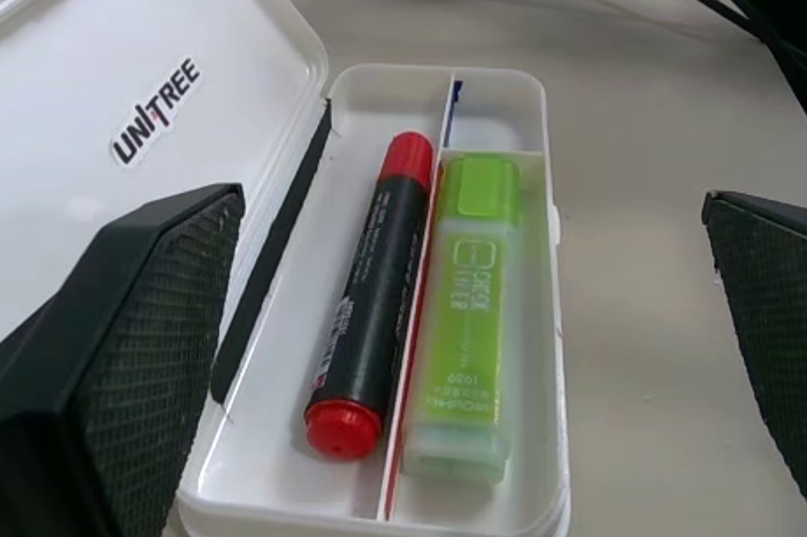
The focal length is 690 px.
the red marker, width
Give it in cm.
1.7 cm
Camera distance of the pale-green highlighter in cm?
17.1 cm
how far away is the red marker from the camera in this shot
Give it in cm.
17.2 cm
